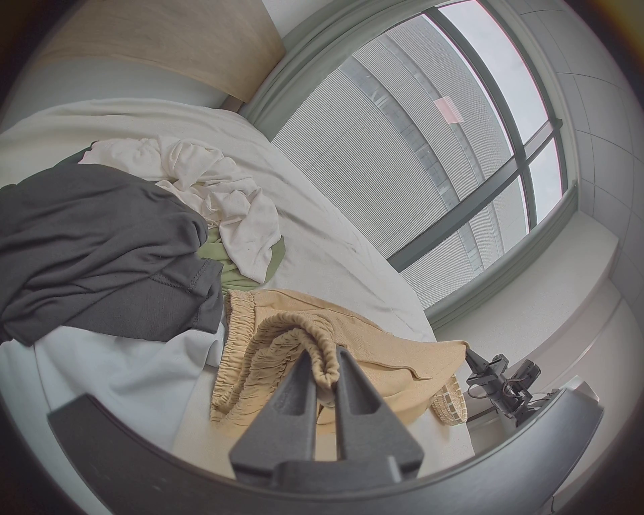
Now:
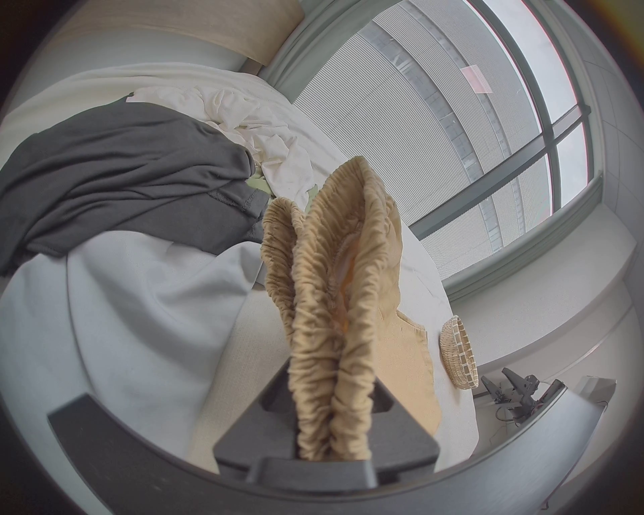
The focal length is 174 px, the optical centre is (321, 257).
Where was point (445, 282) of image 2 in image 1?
[428, 311]
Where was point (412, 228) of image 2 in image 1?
[391, 261]
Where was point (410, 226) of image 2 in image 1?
[388, 259]
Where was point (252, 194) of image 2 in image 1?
[200, 270]
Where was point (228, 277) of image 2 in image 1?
[174, 368]
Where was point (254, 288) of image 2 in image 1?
[204, 370]
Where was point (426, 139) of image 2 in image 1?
[401, 173]
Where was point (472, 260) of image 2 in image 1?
[454, 286]
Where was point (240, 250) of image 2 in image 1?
[184, 340]
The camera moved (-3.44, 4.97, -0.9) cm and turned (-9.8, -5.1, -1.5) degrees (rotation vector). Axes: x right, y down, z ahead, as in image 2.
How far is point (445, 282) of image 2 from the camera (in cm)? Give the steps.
In image 1: (428, 311)
Lens distortion: too large to triangulate
Estimated depth ≈ 157.0 cm
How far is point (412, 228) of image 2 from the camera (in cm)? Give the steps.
In image 1: (391, 261)
Lens distortion: too large to triangulate
Estimated depth ≈ 138.0 cm
